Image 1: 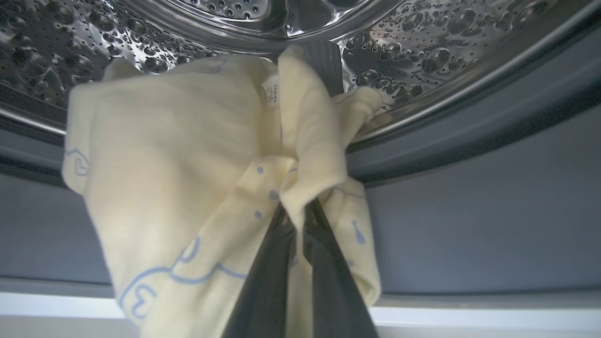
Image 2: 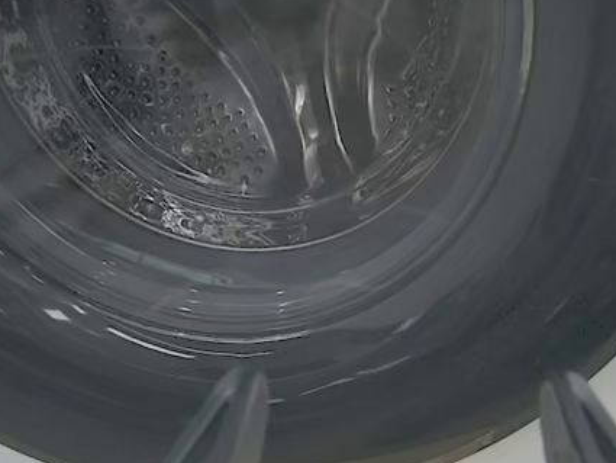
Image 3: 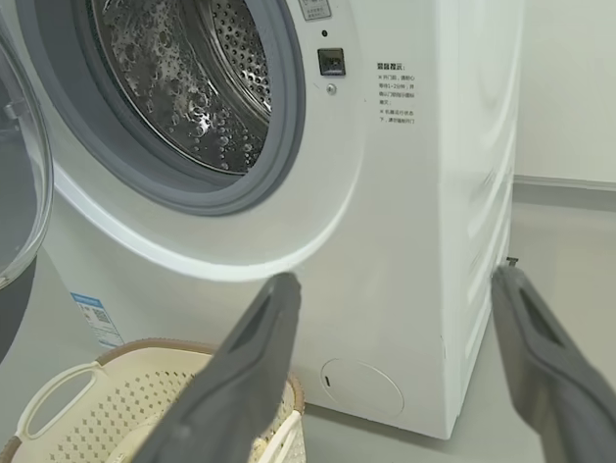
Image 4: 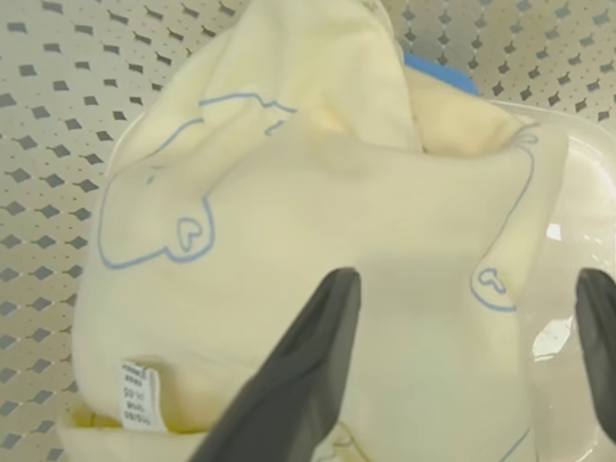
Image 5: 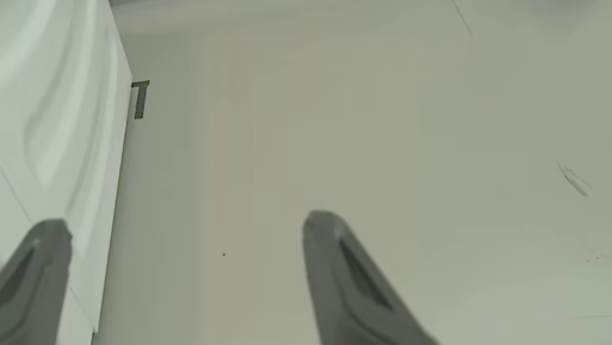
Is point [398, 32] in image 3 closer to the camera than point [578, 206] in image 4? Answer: no
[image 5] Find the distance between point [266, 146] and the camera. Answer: about 68.5 cm
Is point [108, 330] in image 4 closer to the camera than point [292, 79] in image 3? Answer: yes
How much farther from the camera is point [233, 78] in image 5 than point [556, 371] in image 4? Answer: 57.3 cm
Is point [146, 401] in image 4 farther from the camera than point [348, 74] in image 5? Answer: no
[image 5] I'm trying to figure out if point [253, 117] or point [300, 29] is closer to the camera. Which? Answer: point [253, 117]
